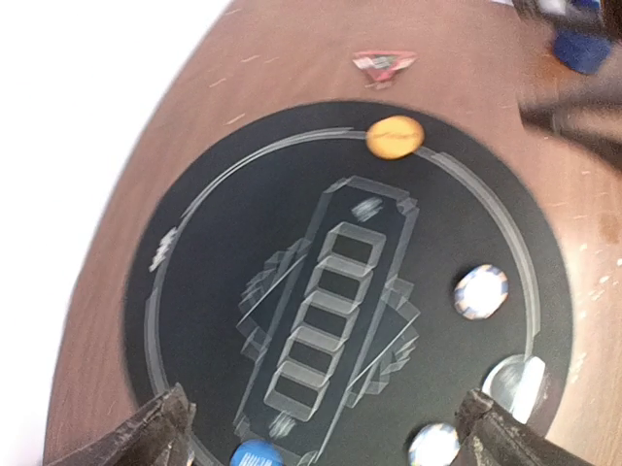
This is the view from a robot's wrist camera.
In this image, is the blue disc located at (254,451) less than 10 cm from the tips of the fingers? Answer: No.
